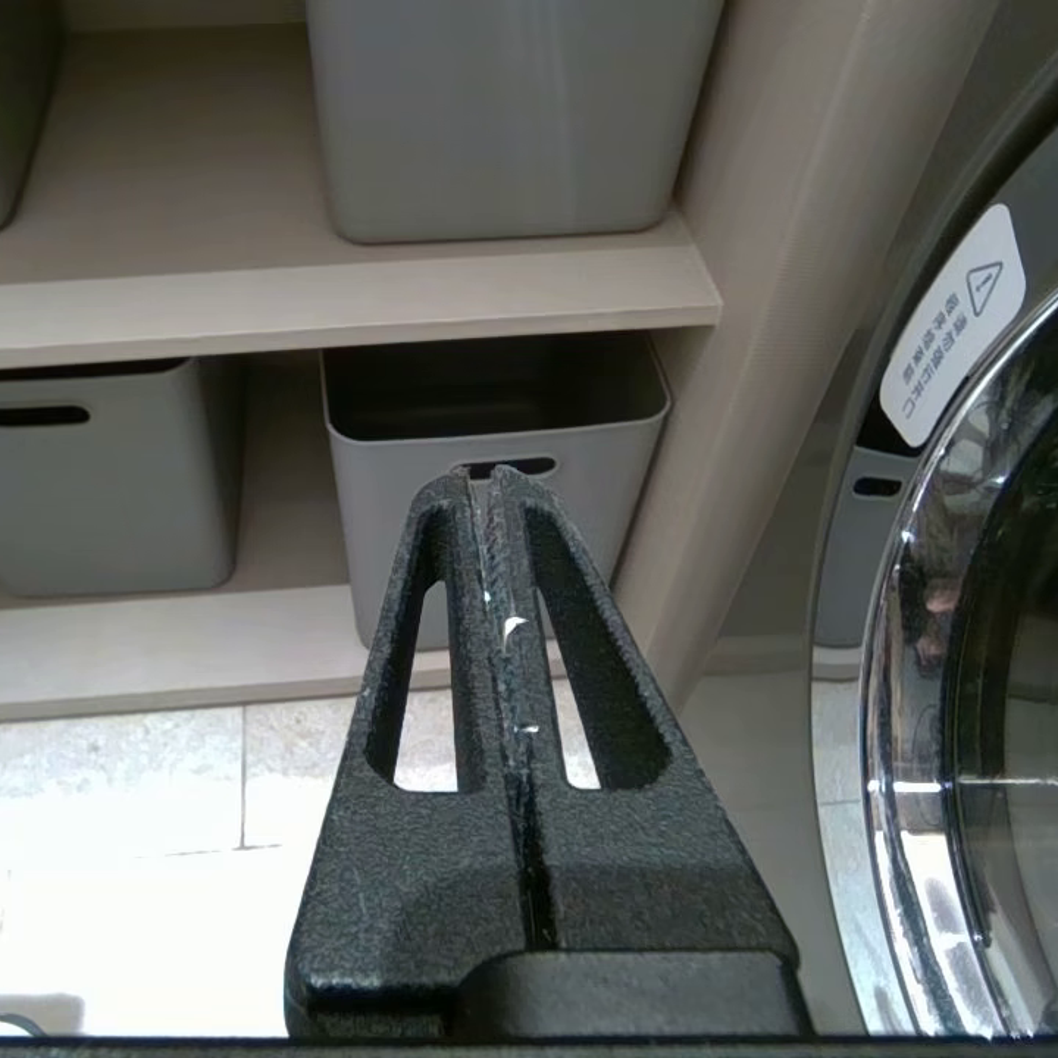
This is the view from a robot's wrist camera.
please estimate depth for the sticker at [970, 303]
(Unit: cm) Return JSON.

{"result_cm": 34}

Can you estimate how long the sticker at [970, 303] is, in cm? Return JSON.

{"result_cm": 8}

